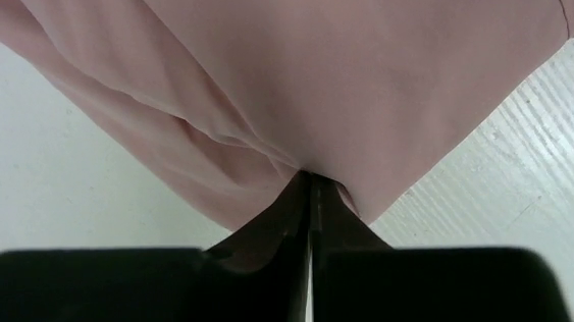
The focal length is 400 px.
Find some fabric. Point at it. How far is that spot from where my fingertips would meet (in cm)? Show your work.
Where the fingertips would meet: pixel (314, 177), depth: about 14.9 cm
Fabric: pixel (252, 30), depth: about 16.0 cm
Ahead = object depth - fingertip depth = 16.0 - 14.9 = 1.1 cm
Right of the fingertips: about -2.5 cm
Down from the fingertips: about -5.7 cm
Total distance = sqrt(ahead^2 + right^2 + down^2) = sqrt(1.1^2 + (-2.5)^2 + (-5.7)^2) = 6.3 cm
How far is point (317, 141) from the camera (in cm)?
15.9
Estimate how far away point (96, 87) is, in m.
0.166
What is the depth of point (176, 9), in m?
0.159
